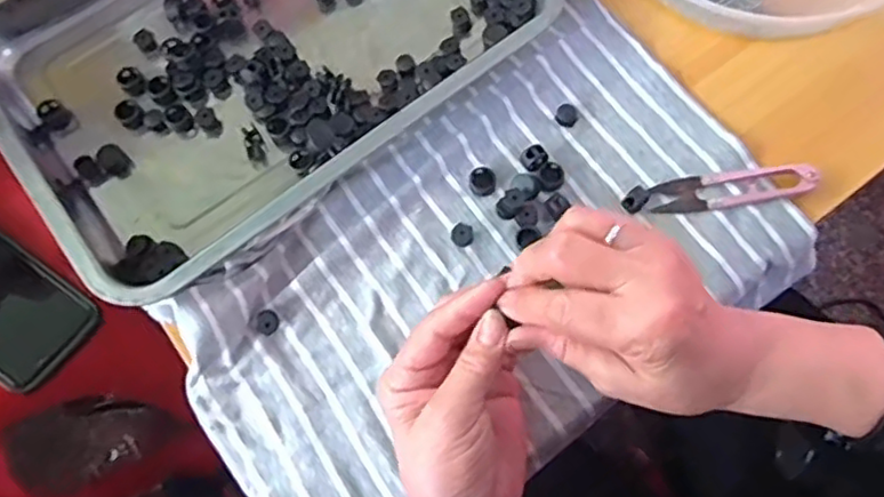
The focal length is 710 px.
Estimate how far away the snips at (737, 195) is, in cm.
44.7
